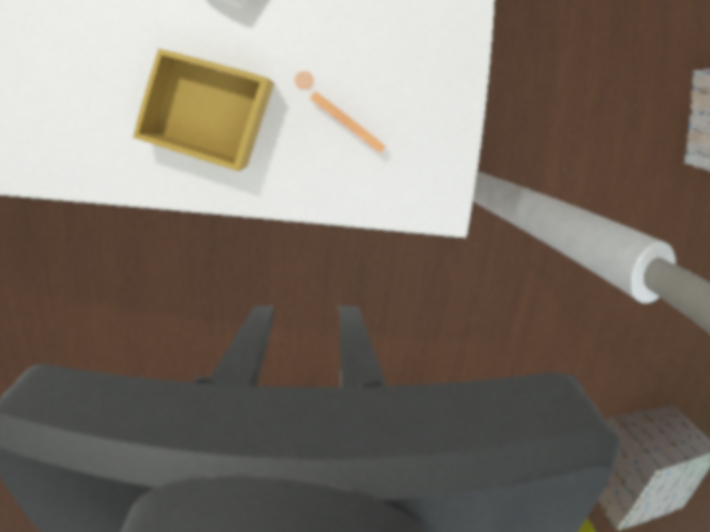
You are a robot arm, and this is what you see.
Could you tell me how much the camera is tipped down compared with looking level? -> 71 deg
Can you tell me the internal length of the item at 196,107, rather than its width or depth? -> 0.11 m
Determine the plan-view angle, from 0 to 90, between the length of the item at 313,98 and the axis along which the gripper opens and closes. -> 38 deg
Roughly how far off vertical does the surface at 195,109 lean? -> 90 deg
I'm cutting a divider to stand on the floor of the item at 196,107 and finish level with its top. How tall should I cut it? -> 0.04 m
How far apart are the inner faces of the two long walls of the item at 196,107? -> 0.08 m
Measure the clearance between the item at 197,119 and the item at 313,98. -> 0.04 m
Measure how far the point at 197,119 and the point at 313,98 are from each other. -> 0.13 m
